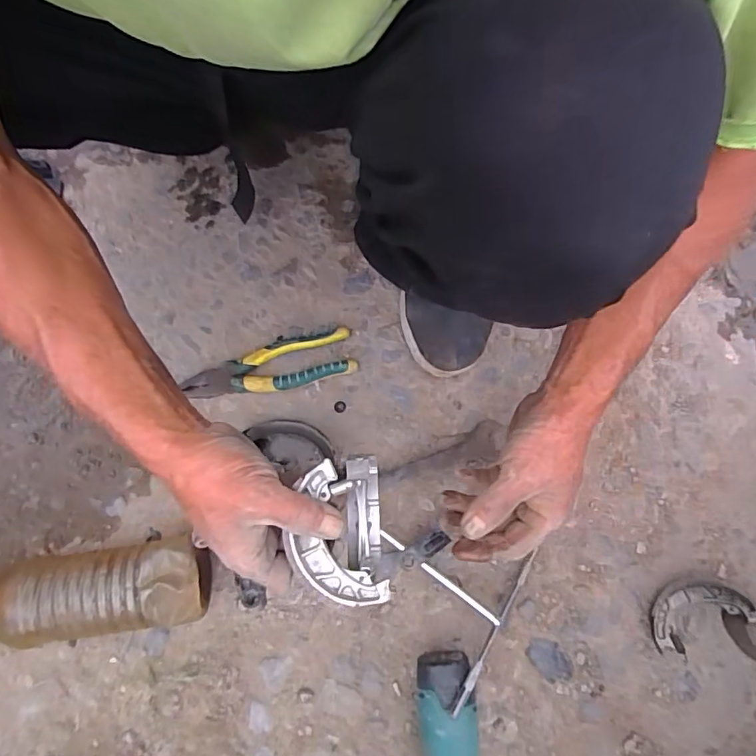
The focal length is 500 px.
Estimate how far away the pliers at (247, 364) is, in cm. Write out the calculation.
Opposite edges: (185, 395), (354, 360)
Actual size parallel to the image plane ≈ 18.8 cm
Size in the image = √((354 − 185)² + (395 − 360)²) = 173 px
Distance from the camera = focal length × actual size ÷ size in the image = 500 × 18.8 ÷ 173 = 54.3 cm
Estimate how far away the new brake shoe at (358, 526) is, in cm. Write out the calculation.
Opposite edges: (349, 458), (349, 607)
Actual size parallel to the image plane ≈ 10.3 cm
Size in the image = 607 − 458 = 149 px
Distance from the camera = focal length × actual size ÷ size in the image = 500 × 10.3 ÷ 149 = 34.6 cm
